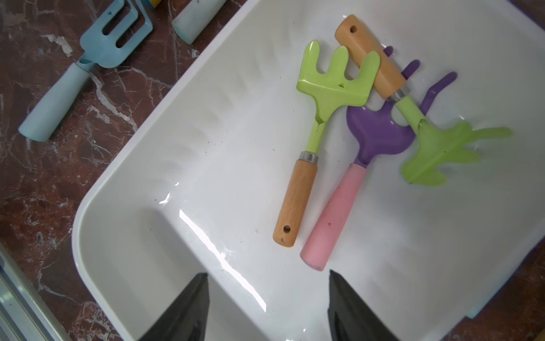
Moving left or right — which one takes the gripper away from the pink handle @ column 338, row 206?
left
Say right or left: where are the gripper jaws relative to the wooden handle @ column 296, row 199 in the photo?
left
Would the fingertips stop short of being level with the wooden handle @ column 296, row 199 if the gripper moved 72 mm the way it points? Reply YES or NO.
YES
